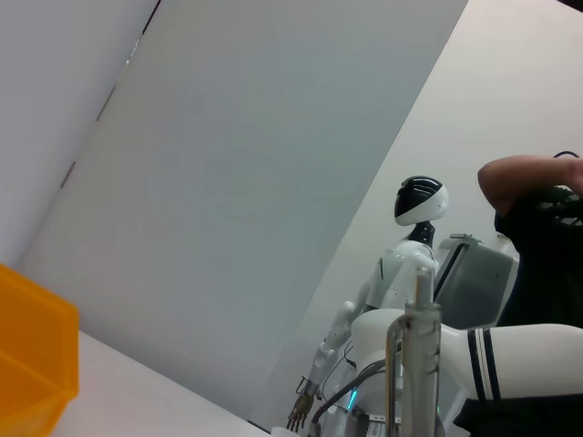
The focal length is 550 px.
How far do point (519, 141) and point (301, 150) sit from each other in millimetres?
2379

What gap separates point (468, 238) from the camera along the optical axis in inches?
77.75

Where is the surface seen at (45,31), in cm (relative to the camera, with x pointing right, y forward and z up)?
(-25.1, 58.6, 19.9)

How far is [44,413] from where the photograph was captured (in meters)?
0.415

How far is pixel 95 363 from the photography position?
2.257ft

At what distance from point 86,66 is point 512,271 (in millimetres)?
1627

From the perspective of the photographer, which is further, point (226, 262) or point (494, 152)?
point (494, 152)

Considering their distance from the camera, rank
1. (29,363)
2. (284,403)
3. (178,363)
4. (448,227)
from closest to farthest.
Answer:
(29,363), (178,363), (284,403), (448,227)

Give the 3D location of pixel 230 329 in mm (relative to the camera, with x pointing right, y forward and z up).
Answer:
(-78, 800, -156)

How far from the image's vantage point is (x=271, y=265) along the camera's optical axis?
0.802m

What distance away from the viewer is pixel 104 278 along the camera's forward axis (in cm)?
80.8

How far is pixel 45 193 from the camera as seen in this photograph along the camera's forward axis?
781mm

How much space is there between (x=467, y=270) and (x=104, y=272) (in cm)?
144.9

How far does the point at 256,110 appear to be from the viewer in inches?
31.82

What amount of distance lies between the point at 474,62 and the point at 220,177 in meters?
2.433

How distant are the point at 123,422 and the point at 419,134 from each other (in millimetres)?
2506

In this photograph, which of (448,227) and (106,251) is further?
(448,227)

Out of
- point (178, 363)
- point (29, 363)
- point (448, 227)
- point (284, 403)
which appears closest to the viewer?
point (29, 363)

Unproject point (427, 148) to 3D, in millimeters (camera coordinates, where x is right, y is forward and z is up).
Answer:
(728, 2841, 369)

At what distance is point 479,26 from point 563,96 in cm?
55.5

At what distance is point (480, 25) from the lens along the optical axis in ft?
9.439

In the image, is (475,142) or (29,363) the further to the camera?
(475,142)

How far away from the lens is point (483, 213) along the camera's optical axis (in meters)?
2.836
